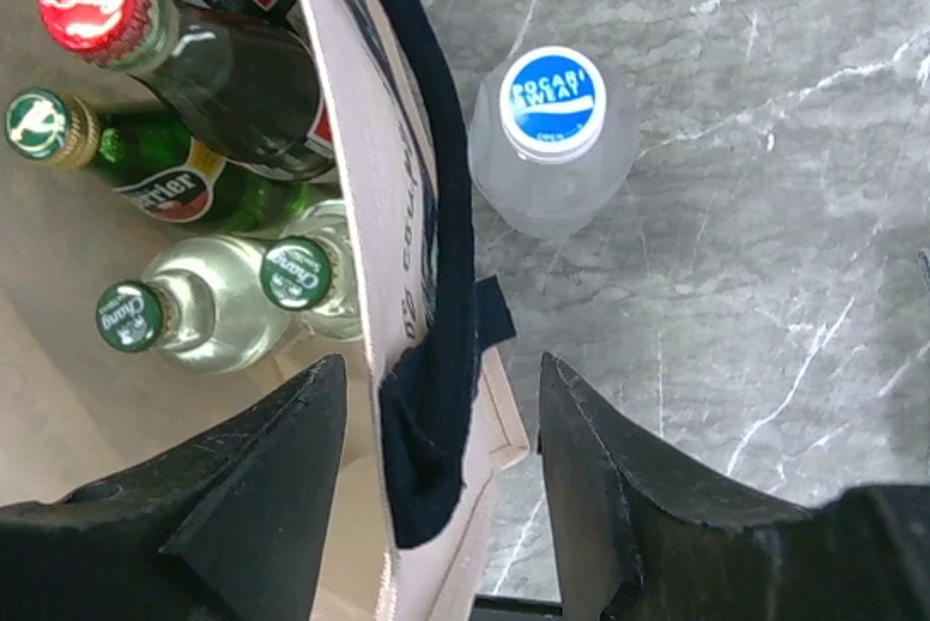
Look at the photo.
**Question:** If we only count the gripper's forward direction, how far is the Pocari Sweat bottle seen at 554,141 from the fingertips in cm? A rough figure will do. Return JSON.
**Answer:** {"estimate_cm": 7}

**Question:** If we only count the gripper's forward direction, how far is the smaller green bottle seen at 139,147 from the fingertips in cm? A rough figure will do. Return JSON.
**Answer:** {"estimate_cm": 13}

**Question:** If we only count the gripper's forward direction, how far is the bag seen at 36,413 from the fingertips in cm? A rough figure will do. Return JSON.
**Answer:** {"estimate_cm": 4}

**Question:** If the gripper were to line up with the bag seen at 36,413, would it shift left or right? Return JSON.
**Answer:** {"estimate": "left"}

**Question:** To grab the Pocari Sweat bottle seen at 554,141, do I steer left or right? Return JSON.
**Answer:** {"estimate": "right"}

